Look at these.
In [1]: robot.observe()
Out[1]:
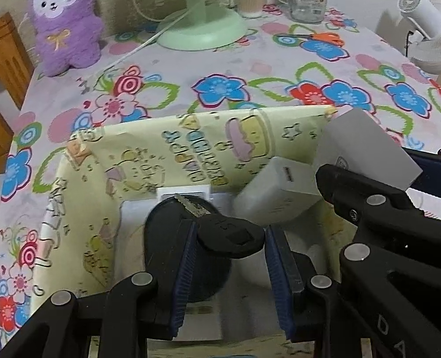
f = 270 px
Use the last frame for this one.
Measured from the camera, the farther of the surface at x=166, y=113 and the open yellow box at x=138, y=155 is the surface at x=166, y=113.
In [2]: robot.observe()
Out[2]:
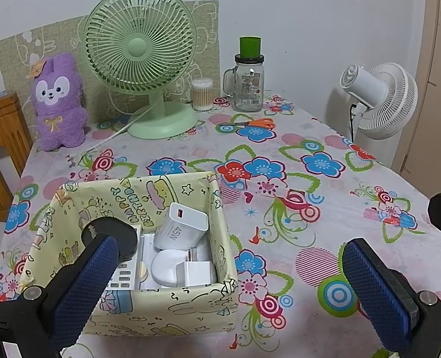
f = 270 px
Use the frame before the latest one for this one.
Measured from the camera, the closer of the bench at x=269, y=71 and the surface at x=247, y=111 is the surface at x=247, y=111.
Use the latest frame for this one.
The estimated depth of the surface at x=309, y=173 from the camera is 45.5 centimeters.
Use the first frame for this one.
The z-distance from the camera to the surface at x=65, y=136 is 30.8 centimeters.
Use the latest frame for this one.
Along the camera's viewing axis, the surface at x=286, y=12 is 68.0 centimeters out.
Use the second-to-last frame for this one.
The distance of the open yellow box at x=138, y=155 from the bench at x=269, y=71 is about 25.4 centimeters.
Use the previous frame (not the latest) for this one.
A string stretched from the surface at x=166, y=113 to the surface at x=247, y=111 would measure 16.8 centimeters.
